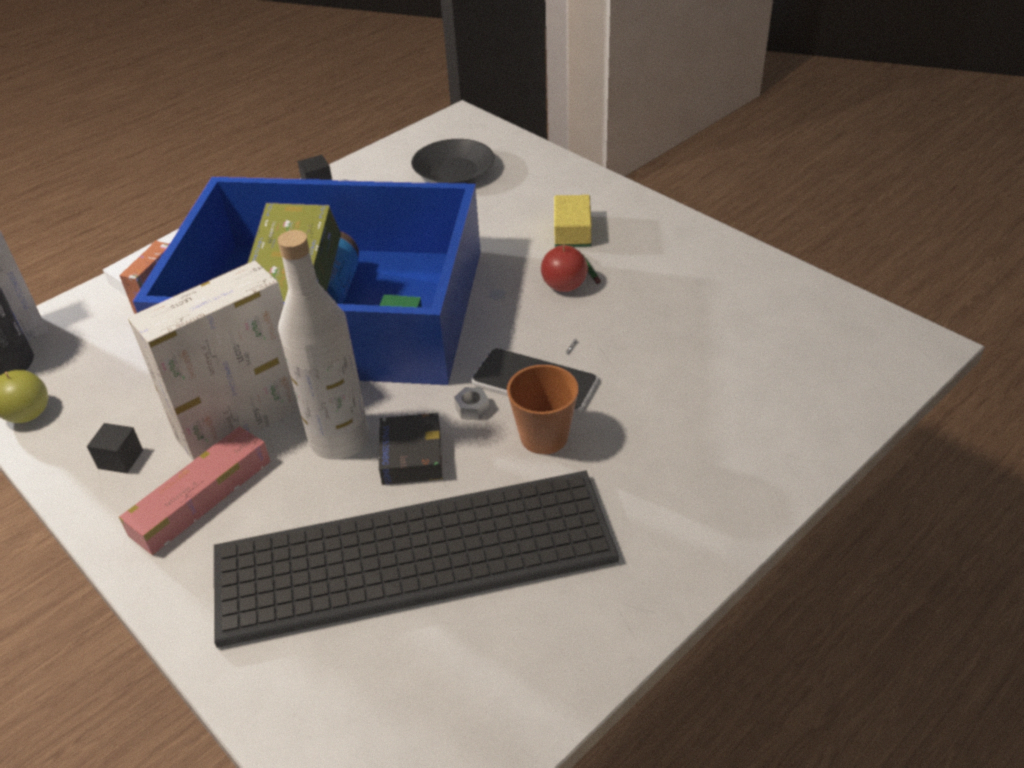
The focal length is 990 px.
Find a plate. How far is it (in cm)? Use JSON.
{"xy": [453, 160], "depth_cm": 171.2}
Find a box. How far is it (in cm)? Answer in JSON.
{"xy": [218, 357], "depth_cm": 115.5}
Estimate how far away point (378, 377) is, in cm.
130.8
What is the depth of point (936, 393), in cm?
125.4
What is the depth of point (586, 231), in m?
1.49
